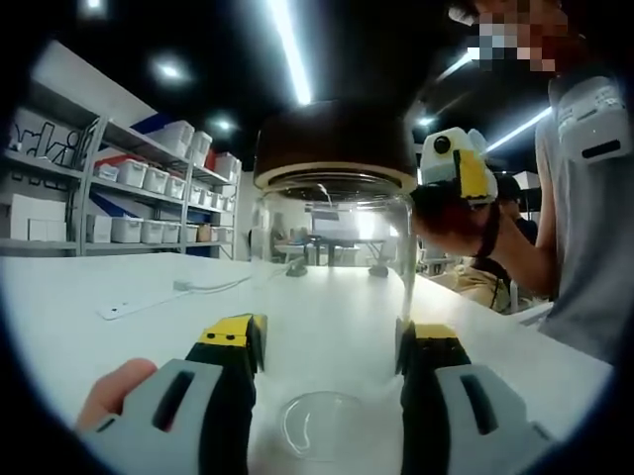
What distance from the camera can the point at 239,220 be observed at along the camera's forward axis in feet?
13.15

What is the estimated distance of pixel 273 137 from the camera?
0.08 meters

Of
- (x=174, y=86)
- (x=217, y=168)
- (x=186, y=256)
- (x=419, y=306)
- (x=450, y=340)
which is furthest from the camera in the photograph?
(x=217, y=168)

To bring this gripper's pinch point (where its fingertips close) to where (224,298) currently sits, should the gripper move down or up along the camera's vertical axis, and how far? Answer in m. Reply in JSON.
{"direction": "down", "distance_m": 0.080}

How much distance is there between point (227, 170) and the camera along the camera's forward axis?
3.34 metres

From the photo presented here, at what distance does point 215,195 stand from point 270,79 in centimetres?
189.1

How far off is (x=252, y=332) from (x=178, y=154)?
270.6 centimetres

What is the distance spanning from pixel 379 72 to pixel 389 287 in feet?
9.61

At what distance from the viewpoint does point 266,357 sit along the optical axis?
0.08 m

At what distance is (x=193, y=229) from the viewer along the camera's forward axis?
7.907 feet

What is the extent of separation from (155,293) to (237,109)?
132.08 inches

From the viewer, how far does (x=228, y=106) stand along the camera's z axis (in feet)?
8.53

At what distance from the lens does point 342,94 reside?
8.410 feet

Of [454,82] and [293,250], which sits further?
[454,82]

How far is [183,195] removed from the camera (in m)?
2.10

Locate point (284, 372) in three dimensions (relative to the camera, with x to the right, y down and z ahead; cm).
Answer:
(-1.8, 6.5, 8.0)

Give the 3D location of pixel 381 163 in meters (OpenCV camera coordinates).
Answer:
(0.022, -0.025, 0.073)

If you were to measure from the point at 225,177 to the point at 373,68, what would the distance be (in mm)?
2916

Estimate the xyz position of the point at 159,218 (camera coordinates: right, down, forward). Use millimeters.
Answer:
(-2178, -174, 2166)

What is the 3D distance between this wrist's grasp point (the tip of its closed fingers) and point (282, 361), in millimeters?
47

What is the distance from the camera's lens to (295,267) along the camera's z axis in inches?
3.23

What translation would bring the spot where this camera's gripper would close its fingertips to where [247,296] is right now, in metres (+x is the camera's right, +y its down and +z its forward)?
(-0.153, 0.083, 0.270)

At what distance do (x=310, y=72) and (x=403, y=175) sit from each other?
281.6cm

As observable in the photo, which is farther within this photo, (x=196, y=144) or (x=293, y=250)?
(x=196, y=144)

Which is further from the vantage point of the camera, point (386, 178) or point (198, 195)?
point (198, 195)

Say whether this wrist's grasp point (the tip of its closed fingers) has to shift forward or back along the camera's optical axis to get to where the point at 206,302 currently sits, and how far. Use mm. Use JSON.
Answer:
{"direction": "forward", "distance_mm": 199}

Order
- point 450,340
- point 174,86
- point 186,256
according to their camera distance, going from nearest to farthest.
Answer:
point 450,340 → point 186,256 → point 174,86
